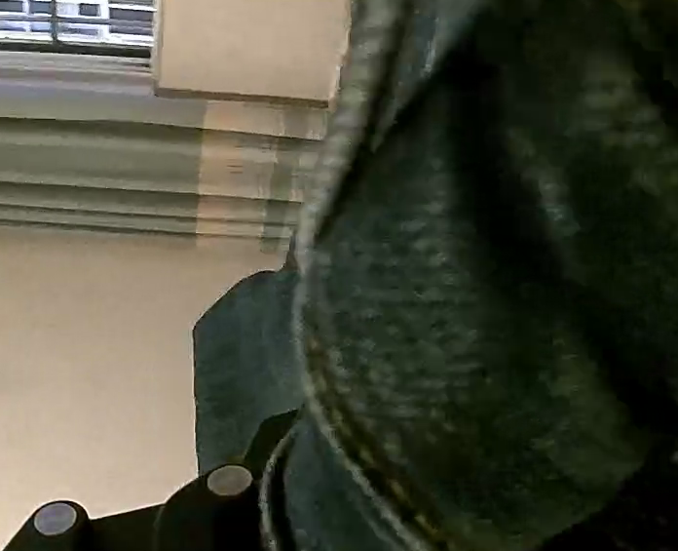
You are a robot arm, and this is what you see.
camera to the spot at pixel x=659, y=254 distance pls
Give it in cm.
4.6 centimeters

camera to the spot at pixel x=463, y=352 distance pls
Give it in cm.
5.3 centimeters

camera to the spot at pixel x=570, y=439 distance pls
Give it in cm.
5.1 centimeters

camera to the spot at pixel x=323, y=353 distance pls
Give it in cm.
6.1 centimeters

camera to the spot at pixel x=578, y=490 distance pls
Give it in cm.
5.2 centimeters

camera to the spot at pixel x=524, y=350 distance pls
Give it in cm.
5.2 centimeters

